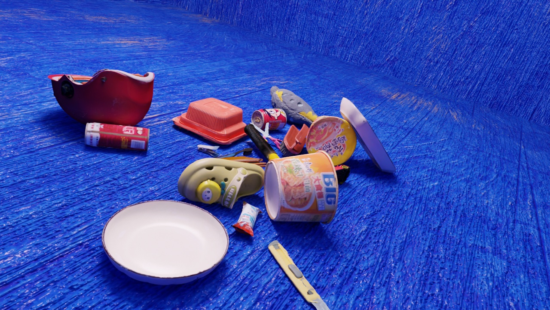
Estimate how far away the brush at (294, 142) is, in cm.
109.7
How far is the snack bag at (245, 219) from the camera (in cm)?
74.9
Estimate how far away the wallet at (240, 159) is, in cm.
89.5
